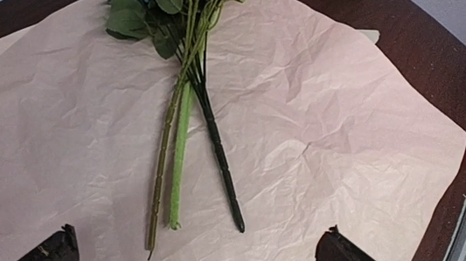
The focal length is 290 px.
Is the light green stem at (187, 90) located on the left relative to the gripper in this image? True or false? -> True.
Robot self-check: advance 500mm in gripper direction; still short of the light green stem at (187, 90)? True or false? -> False.
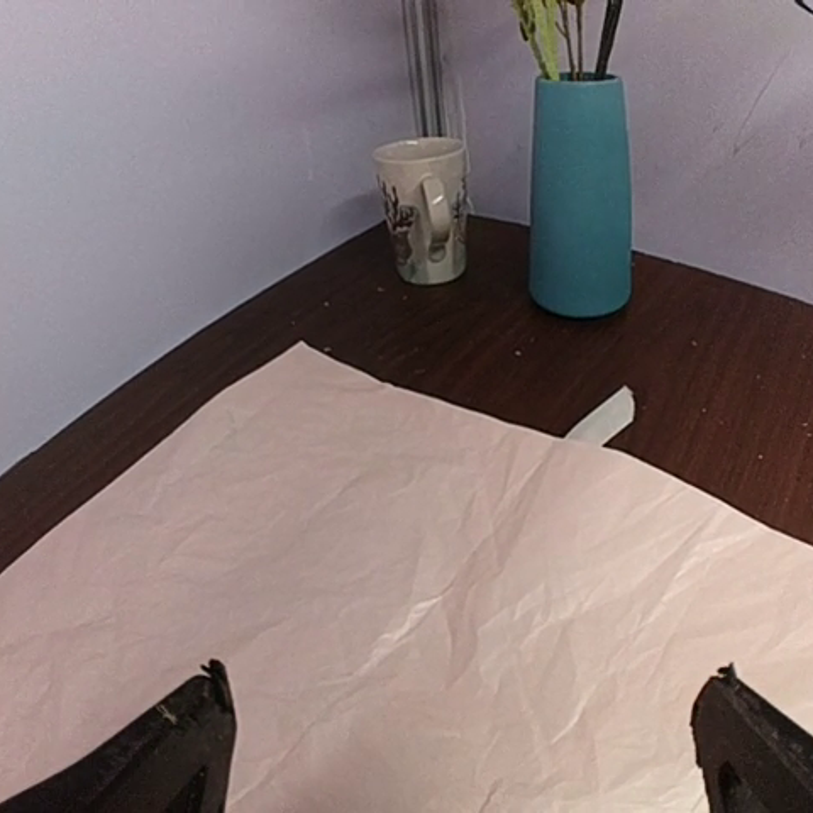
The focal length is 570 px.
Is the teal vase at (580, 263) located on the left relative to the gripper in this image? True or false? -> False.
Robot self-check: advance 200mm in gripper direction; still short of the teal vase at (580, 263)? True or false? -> True.
